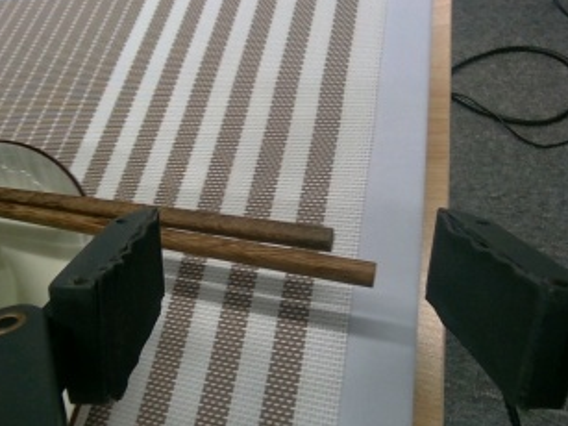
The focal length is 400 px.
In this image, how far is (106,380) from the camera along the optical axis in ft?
0.224

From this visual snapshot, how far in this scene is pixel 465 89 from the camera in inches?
37.03

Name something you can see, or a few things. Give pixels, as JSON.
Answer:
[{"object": "chopsticks", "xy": [172, 228]}]

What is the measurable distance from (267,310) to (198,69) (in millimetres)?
136

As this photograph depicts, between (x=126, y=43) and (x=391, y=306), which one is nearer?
(x=391, y=306)

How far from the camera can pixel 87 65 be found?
0.235 metres

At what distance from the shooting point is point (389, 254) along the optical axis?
0.502 ft

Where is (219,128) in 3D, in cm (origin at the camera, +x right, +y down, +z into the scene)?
(-3.2, -4.1, 19.4)

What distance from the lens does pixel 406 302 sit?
0.145 metres

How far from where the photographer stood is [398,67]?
189 millimetres

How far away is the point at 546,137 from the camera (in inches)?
33.64

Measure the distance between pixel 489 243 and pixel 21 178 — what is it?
0.188 meters

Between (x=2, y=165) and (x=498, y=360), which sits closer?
(x=498, y=360)

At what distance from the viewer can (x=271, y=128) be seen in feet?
0.617

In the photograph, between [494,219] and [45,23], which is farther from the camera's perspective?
[494,219]

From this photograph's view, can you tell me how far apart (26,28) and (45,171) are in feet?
0.553

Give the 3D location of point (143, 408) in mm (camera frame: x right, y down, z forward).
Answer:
(-52, 72, 145)

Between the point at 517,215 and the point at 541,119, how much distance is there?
9.19 inches
